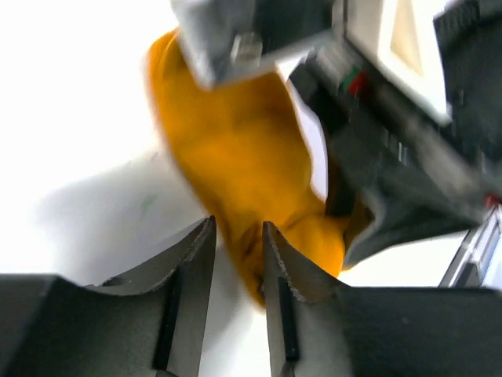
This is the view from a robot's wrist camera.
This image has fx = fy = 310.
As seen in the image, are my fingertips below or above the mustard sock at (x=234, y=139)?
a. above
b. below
b
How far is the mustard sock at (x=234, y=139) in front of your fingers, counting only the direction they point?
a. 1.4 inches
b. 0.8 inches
a
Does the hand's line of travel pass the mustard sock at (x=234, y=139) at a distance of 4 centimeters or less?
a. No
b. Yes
b
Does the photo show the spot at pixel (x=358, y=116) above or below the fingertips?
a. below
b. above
b
